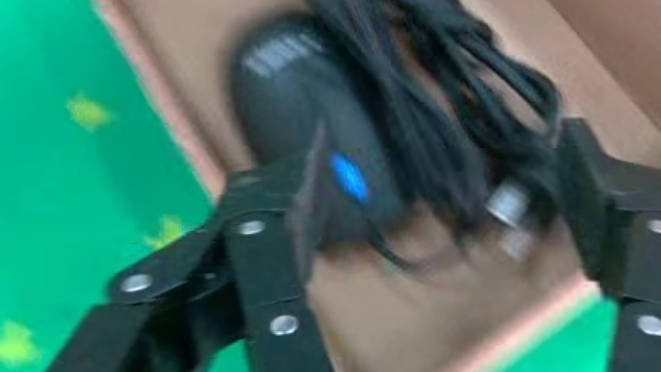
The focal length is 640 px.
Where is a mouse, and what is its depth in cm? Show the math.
Position in the image: (297, 85)
Endpoints: (267, 19), (361, 240)
Apparent size = √((361 - 267)² + (240 - 19)²) = 240 px
Physical size ≈ 9.5 cm
Depth = focal length × physical size / apparent size = 640 × 9.5 / 240 = 25.3 cm
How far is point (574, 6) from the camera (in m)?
0.28
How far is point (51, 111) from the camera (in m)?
0.27
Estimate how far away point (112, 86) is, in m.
0.27
